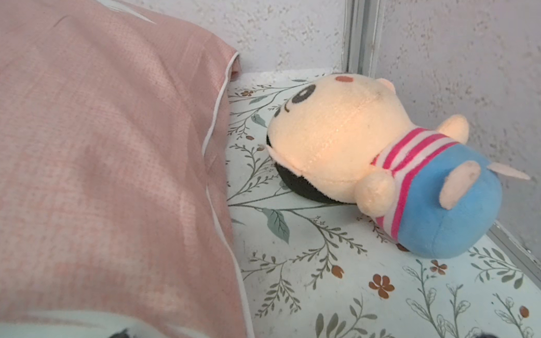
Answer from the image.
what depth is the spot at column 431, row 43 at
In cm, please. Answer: The spot at column 431, row 43 sits about 37.3 centimetres away.
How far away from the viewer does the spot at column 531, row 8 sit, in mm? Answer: The camera is 258 millimetres from the spot at column 531, row 8.
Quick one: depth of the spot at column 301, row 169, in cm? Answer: Roughly 24.8 centimetres from the viewpoint.
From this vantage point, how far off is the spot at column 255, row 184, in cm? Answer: Roughly 31.9 centimetres from the viewpoint.
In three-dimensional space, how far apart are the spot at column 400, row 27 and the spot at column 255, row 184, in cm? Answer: The distance is about 27.2 centimetres.
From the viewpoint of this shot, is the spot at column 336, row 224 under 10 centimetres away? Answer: no
